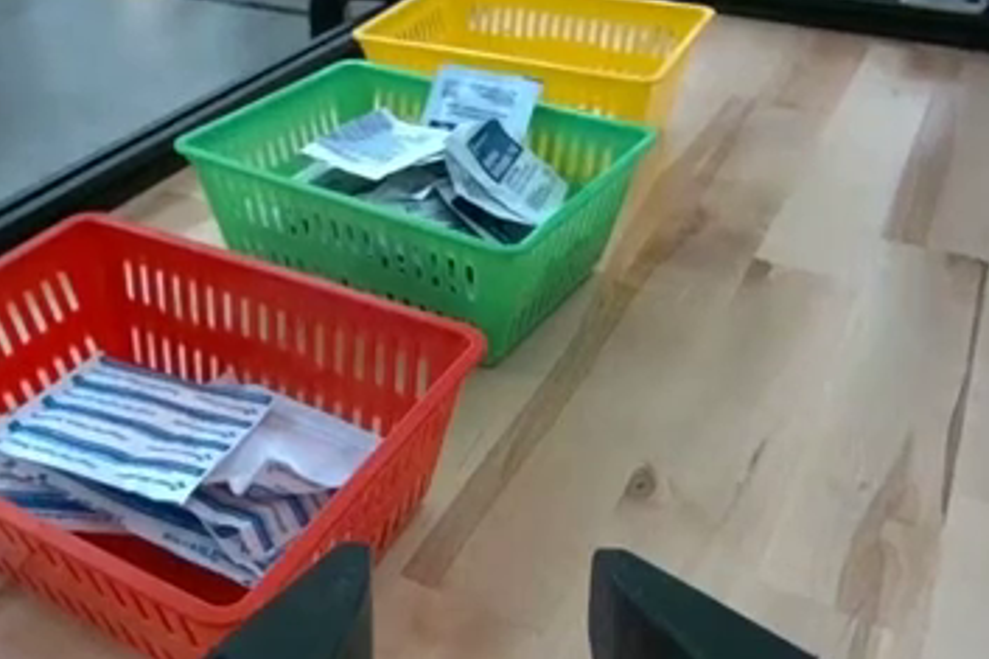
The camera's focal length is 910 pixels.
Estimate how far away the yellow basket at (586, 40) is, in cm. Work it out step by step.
True span ≈ 15.4 cm
Edges: (375, 22), (683, 66)
Apparent span = √((683 − 375)² + (66 − 22)²) = 311 px
Distance from the camera = focal length × true span / apparent span = 910 × 15.4 / 311 = 45.1 cm
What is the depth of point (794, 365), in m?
0.331
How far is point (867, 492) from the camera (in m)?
0.281
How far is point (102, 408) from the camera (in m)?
0.260
